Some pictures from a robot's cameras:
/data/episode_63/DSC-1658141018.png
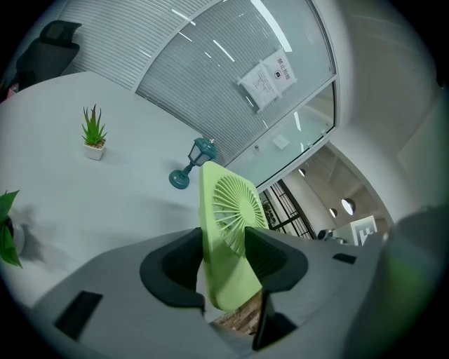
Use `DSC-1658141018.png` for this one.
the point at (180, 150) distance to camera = 47.6 cm.
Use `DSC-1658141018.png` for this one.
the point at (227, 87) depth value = 62.9 cm.
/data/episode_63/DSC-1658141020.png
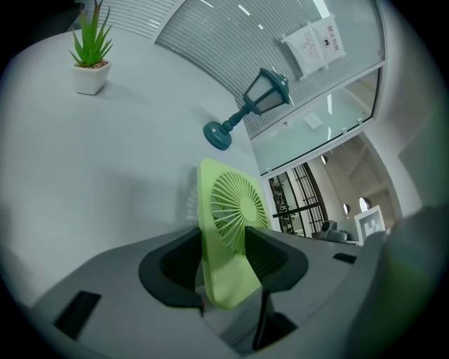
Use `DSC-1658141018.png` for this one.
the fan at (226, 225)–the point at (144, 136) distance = 45.4 cm.
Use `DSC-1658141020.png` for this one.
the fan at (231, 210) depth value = 11.0 cm.
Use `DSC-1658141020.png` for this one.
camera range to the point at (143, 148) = 11.6 cm.
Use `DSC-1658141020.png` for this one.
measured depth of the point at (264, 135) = 99.2 cm.
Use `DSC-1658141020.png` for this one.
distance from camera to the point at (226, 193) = 11.5 cm.
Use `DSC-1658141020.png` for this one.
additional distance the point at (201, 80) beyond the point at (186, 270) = 29.4 cm.
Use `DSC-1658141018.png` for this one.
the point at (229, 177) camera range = 12.5 cm.
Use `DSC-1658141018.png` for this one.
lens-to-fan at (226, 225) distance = 9.9 cm.
